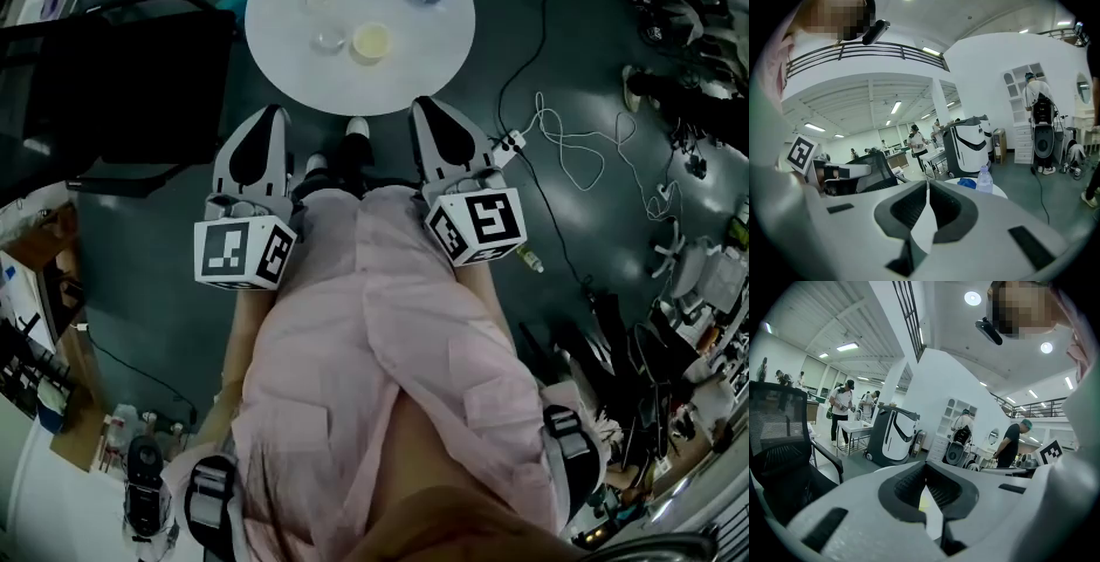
Q1. How far is the spot at pixel (915,449) from me, looking through this camera? Tell me briefly.
A1. Roughly 191 cm from the viewpoint.

Q2. Could you check which is nearer to the camera, the spot at pixel (956,450) or the spot at pixel (889,463)? Answer in a sentence.
A2. It looks like the spot at pixel (889,463) is nearer.

Q3. What is the depth value of the spot at pixel (917,390)? Tell me briefly.
A3. Roughly 259 cm from the viewpoint.

Q4. Give the depth of the spot at pixel (851,458) relative to the camera. Tell me briefly.
A4. 105 cm.

Q5. distance from camera to the spot at pixel (856,381)? Tell me briefly.
A5. Roughly 410 cm from the viewpoint.

